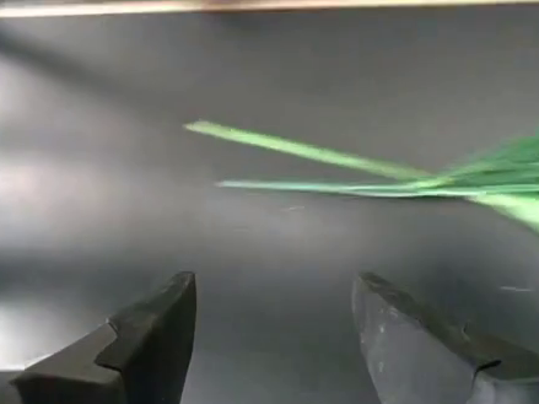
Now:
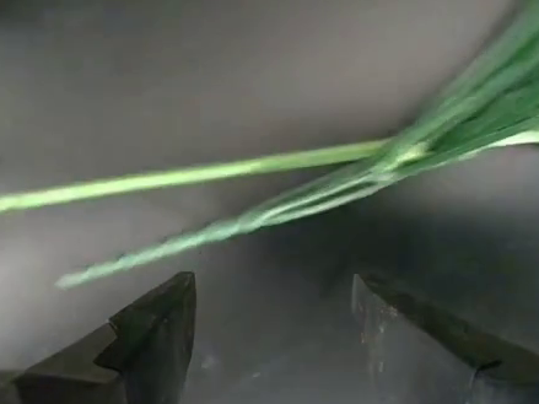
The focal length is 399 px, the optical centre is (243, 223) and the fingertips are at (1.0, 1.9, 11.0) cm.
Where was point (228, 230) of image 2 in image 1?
[322, 187]
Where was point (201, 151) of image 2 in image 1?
[329, 143]
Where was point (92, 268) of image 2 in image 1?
[243, 181]
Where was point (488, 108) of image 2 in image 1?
[502, 170]
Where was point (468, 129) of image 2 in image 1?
[481, 179]
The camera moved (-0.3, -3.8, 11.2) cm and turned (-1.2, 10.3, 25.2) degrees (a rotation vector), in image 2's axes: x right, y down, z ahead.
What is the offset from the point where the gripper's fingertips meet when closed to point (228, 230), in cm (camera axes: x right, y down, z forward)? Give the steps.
In image 1: (322, 187)
Lens distortion: small
Without the rotation = (322, 187) rotated by (1.2, -10.3, -25.2) degrees = (227, 165)
Disparity in y = 165 - 230 = -65 px
Pixels from centre = 165 - 223 = -58 px
Depth = (focal length × move down - pixels from centre × move ahead) / disparity = (399 × (-3.8) - (-58) × 11.2) / (-65) = (-1516.2 - (-649.6)) / (-65) = -866.6 / (-65) = 13.3 cm
Right of the camera = (x - centre x) × depth / focal length = (228 - 243) × 13.3 / 399 = -0.5 cm
Down from the camera = (y - centre y) × depth / focal length = (230 - 223) × 13.3 / 399 = 0.2 cm
From the fingertips = (right, down, depth) - fingertips = (-0.5, 0.2, 13.3) - (1.0, 1.9, 11.0) = (-1.5, -1.7, 2.3) cm
Would the fingertips close on that exact spot? no
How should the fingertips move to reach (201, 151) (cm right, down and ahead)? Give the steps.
In image 1: (329, 143)
Lens distortion: small
Without the rotation = (329, 143) rotated by (1.2, -10.3, -25.2) degrees = (215, 122)
Disparity in y = 122 - 151 = -29 px
Pixels from centre = 122 - 223 = -101 px
Depth = (focal length × move down - pixels from centre × move ahead) / disparity = (399 × (-3.8) - (-101) × 11.2) / (-29) = (-1516.2 - (-1131.2)) / (-29) = -385 / (-29) = 13.3 cm
Right of the camera = (x - centre x) × depth / focal length = (201 - 243) × 13.3 / 399 = -1.4 cm
Down from the camera = (y - centre y) × depth / focal length = (151 - 223) × 13.3 / 399 = -2.4 cm
From the fingertips = (right, down, depth) - fingertips = (-1.4, -2.4, 13.3) - (1.0, 1.9, 11.0) = (-2.4, -4.3, 2.3) cm
Would the fingertips close on that exact spot? no
